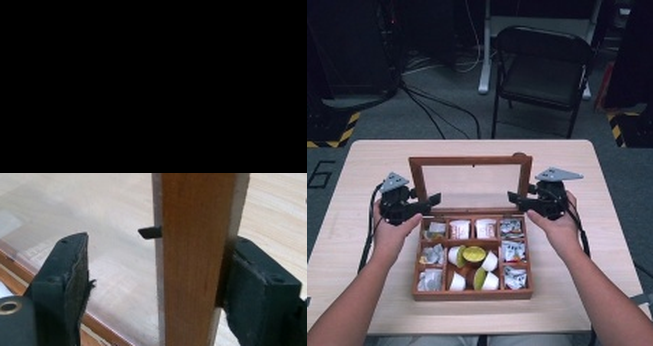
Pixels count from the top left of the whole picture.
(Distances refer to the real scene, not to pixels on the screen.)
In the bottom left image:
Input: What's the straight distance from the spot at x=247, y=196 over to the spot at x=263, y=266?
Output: 27.2 cm
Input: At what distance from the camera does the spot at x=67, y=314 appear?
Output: 7.0 cm
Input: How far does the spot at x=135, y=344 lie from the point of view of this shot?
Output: 15.9 cm
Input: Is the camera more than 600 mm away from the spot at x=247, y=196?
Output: Nope
